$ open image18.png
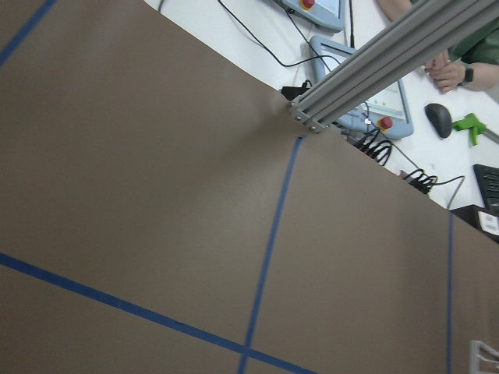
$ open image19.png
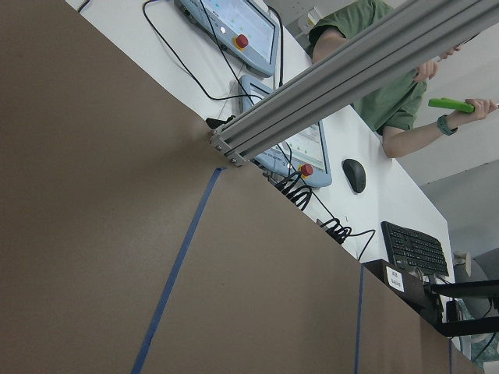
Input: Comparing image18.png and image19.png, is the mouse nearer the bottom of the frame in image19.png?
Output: yes
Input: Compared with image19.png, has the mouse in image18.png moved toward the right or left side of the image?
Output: right
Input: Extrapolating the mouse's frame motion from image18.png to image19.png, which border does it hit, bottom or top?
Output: bottom
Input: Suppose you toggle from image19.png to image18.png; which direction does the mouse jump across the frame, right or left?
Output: right
